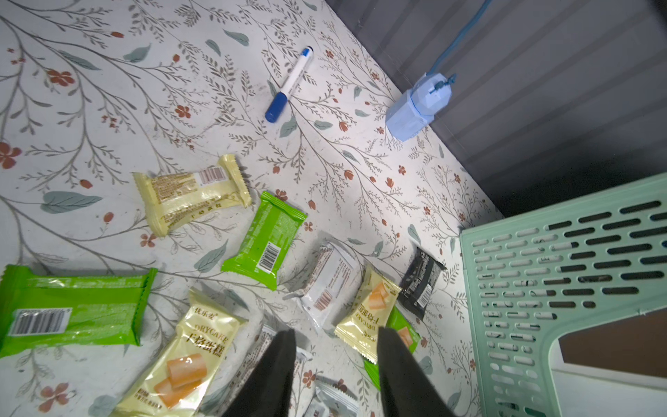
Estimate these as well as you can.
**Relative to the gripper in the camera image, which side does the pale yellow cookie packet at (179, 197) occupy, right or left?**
Left.

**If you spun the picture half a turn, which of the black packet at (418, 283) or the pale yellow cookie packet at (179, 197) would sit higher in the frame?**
The black packet.

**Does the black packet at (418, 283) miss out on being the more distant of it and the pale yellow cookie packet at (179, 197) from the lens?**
No.

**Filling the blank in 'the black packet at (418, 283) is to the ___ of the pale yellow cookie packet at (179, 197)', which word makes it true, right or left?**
Right.

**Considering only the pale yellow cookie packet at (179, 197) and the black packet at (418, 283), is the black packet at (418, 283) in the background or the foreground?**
The background.

